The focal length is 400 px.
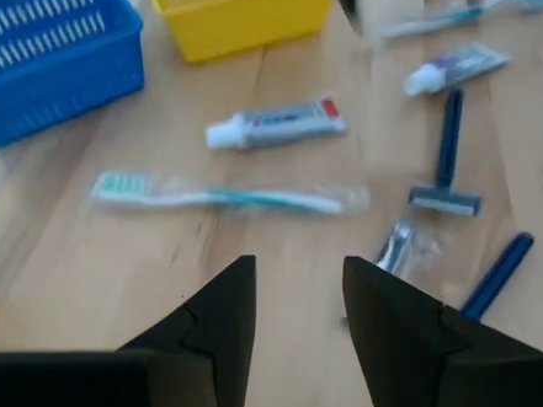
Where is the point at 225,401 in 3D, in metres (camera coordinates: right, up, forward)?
(-0.008, -0.035, 0.069)

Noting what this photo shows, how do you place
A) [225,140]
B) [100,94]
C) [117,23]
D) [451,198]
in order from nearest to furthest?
[451,198]
[225,140]
[100,94]
[117,23]

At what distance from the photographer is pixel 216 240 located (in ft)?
0.816

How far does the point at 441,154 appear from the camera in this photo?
274 millimetres

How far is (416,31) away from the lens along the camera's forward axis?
0.353 meters

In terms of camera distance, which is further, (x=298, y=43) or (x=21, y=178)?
(x=298, y=43)

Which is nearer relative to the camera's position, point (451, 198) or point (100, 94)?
point (451, 198)

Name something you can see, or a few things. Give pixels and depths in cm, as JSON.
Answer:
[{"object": "blue razor", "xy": [447, 155], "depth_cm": 27.3}]

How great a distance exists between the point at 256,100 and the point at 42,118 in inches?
6.41

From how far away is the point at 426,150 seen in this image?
28.1 cm

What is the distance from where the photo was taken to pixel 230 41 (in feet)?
1.110

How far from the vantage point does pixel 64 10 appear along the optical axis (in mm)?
337

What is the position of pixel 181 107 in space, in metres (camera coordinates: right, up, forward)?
(-0.071, 0.076, 0.314)

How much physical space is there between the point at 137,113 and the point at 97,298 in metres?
0.150

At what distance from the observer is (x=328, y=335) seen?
0.215m

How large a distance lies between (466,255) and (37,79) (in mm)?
298

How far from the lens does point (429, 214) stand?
25.3cm

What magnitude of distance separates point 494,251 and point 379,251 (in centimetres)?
6.8
